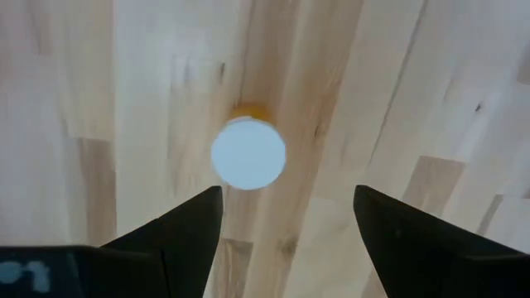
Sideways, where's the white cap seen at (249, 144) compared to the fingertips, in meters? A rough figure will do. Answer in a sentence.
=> Compared with the fingertips, the white cap seen at (249, 144) sits off to the side by 0.02 m to the left.
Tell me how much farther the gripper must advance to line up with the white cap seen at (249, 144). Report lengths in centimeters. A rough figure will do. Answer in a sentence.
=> Depth-wise, along the approach, the white cap seen at (249, 144) lies in front of the fingers by 5 cm.
